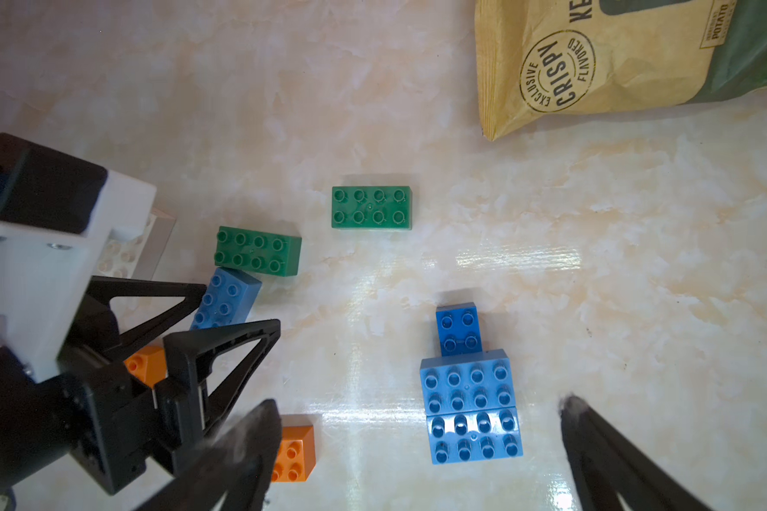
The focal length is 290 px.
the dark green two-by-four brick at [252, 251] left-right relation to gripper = left
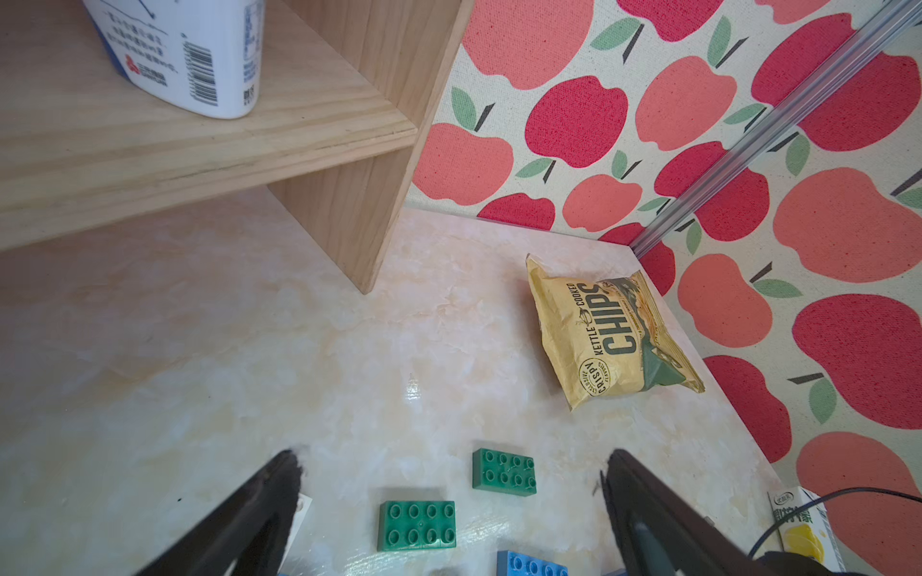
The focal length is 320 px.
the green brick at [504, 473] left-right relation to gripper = right
